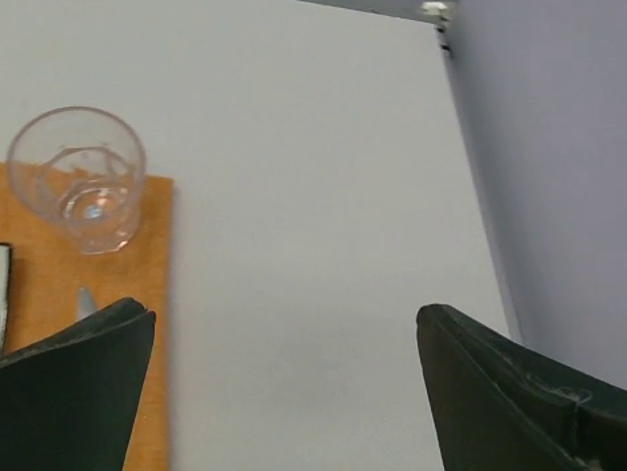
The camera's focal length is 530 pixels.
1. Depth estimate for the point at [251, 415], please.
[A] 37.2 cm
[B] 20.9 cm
A
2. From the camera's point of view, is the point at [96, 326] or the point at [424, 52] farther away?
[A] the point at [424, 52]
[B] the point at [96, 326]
A
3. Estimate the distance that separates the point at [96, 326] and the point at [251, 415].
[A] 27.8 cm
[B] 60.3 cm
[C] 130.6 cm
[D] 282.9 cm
A
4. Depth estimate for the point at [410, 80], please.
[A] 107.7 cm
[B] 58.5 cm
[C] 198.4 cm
B
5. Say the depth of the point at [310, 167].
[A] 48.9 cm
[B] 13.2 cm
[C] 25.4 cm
A
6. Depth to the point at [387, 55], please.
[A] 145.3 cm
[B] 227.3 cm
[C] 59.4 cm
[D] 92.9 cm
C
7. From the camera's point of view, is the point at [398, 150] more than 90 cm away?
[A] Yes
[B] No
B
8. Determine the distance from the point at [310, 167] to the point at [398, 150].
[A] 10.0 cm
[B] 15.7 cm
A
